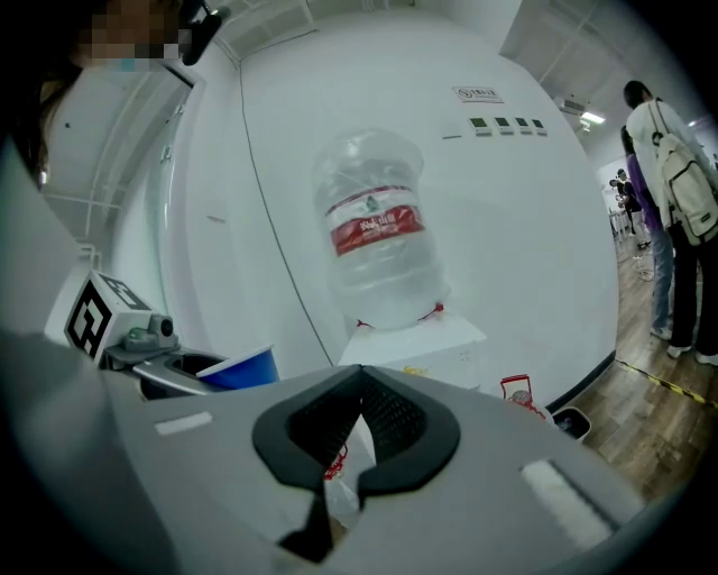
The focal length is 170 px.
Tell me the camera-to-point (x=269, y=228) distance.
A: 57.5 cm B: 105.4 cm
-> A: 57.5 cm
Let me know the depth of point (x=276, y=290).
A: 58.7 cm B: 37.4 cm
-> A: 58.7 cm
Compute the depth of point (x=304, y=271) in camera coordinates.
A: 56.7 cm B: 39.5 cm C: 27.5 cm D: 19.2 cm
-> A: 56.7 cm
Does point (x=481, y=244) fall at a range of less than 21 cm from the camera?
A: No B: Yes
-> A: No
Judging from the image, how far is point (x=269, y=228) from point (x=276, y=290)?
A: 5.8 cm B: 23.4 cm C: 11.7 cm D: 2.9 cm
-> B: 23.4 cm
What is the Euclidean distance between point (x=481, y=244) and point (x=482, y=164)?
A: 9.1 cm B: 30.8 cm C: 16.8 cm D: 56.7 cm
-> B: 30.8 cm
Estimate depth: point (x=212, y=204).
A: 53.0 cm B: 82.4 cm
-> A: 53.0 cm
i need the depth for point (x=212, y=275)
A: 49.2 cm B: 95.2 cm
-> A: 49.2 cm
